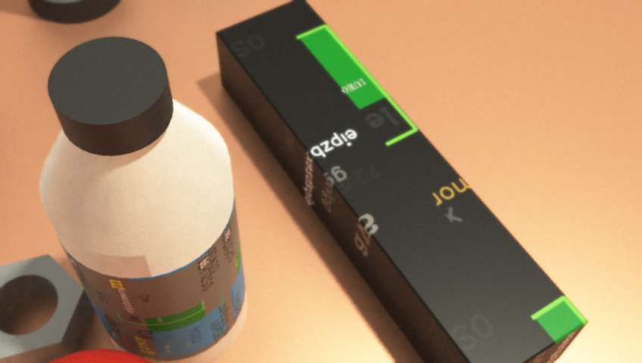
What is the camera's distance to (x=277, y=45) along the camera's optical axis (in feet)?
1.111

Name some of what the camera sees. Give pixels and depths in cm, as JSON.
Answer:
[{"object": "nut", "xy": [64, 321], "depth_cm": 28.0}]

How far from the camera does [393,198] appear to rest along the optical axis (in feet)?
0.966

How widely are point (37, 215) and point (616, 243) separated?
0.255 metres

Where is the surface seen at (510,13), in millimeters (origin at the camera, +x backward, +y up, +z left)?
(-410, 92, -103)

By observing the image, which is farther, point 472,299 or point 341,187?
point 341,187

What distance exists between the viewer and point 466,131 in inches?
14.28

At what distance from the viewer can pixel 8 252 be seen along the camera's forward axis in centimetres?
31.8

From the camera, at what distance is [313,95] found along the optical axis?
323 millimetres

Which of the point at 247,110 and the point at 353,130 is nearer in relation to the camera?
the point at 353,130

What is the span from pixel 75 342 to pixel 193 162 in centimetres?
11.9

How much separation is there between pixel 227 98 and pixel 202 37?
4.4cm

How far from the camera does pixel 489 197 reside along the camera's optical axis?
0.342 m

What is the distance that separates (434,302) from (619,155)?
0.476 ft

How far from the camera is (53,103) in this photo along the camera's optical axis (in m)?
0.187

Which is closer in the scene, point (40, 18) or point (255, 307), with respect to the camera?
point (255, 307)

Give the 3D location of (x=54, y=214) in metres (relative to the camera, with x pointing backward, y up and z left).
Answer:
(-0.214, -0.009, 0.076)

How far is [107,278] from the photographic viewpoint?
0.225 metres
